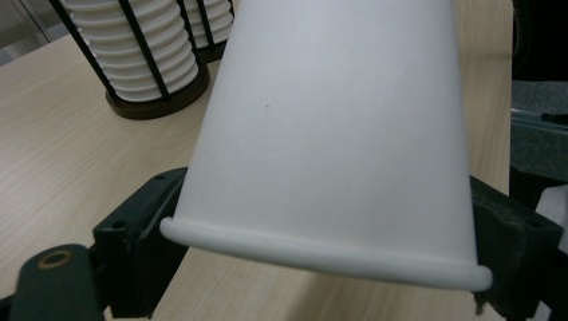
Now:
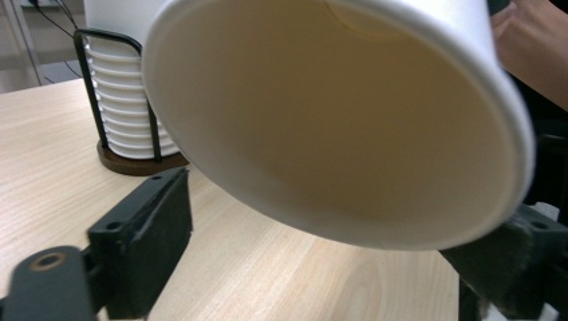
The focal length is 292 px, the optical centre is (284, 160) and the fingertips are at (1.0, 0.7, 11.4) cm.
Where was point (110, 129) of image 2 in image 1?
[111, 75]
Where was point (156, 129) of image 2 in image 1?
[154, 65]
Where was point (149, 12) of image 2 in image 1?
out of view
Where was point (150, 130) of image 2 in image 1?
[149, 67]
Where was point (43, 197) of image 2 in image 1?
[69, 154]
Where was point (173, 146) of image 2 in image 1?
[179, 80]
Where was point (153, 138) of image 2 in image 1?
[155, 76]
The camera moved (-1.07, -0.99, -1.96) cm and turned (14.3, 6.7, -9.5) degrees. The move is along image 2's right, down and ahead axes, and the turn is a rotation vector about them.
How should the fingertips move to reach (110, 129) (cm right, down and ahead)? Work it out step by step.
In image 1: (111, 75)
Lens distortion: small
Without the rotation = (111, 75) rotated by (-14.3, -6.7, 9.5) degrees = (84, 116)
Disparity in x = 84 − 110 = -26 px
Pixels from centre = 84 − 284 = -200 px
Depth = (focal length × move right − pixels from centre × move ahead) / disparity = (292 × (-1.07) − (-200) × (-1.96)) / (-26) = (-312.44 − 392) / (-26) = -704.44 / (-26) = 27.1 cm
Right of the camera ≈ -16.3 cm
Down from the camera ≈ -3.0 cm
Offset = (right, down, depth) − fingertips = (-16.3, -3.0, 27.1) − (1.0, 0.7, 11.4) = (-17.3, -3.7, 15.7) cm
Is that point where the fingertips would close? no
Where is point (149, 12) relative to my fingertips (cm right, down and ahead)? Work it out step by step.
In image 1: out of view, so can't triangulate
Depth by eye ≈ 22.8 cm
Right of the camera ≈ -10.7 cm
Down from the camera ≈ -11.7 cm
Offset = (right, down, depth) − fingertips = (-10.7, -11.7, 22.8) − (1.0, 0.7, 11.4) = (-11.7, -12.4, 11.4) cm
Is that point where the fingertips would close? no
